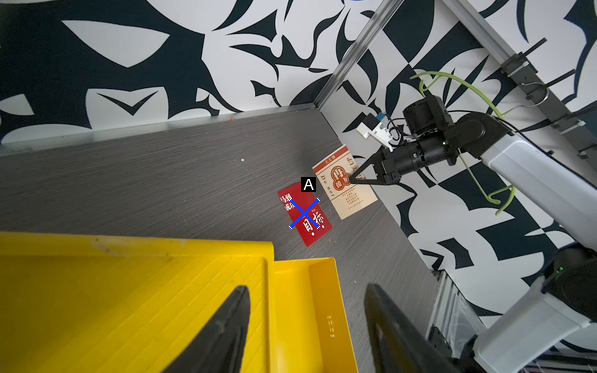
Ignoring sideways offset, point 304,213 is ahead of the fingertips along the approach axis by thirty-seven centimetres.
